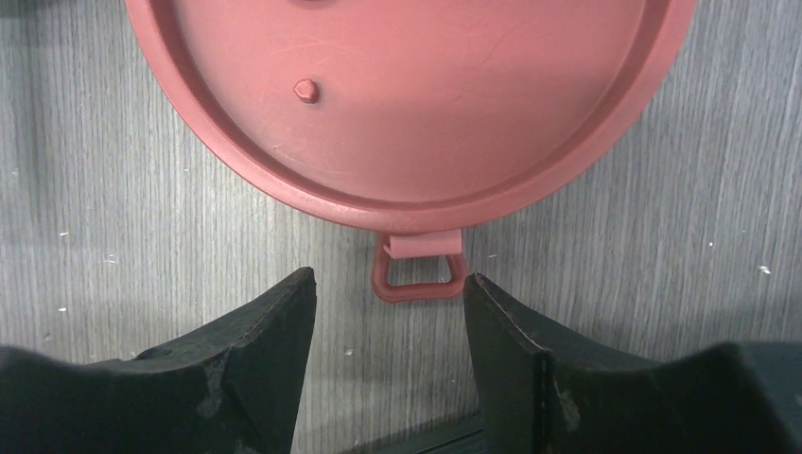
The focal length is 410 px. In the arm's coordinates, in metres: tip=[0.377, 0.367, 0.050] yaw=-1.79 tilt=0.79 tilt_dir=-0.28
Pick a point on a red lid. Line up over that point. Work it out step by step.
Red lid: at (408, 113)
Going straight down, the gripper lands at: (385, 272)
Gap right in the image ≈ 0.004 m
Gap up in the image ≈ 0.054 m
Image right, in the arm's axes = (cos(yaw), sin(yaw)) = (cos(-1.79), sin(-1.79)) = (-0.217, -0.976)
Image up, in the arm's axes = (-sin(yaw), cos(yaw)) = (0.976, -0.217)
Move = gap right × image right + gap up × image up = 0.004 × (-0.217, -0.976) + 0.054 × (0.976, -0.217) = (0.052, -0.016) m
Target = tip + move = (0.377, 0.367) + (0.052, -0.016) = (0.429, 0.351) m
Length of the move = √(0.052² + (-0.016)²) = 0.054 m
Lined up before moving (within 0.02 m)? 0.054 ≥ 0.02, so no
